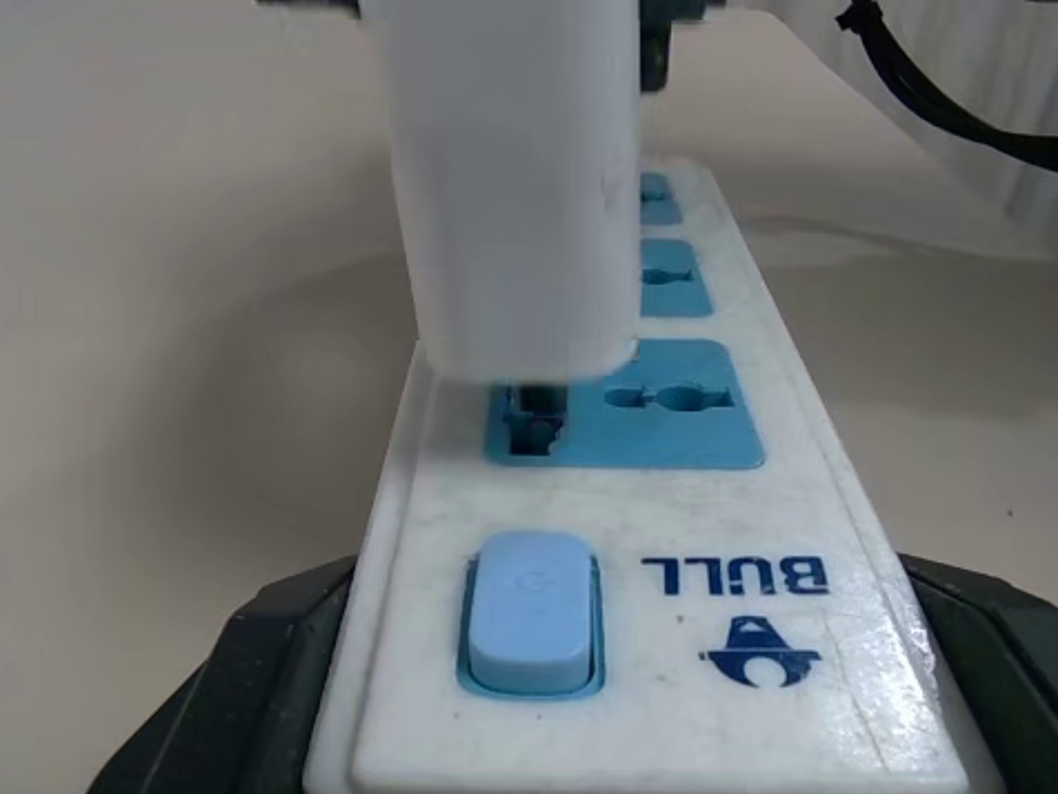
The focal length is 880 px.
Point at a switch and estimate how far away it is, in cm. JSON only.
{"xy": [534, 612], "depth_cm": 7.9}
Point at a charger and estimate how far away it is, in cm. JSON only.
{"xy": [501, 185], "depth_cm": 6.7}
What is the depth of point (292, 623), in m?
0.079
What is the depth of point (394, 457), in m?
0.104
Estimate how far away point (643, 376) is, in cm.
11.9
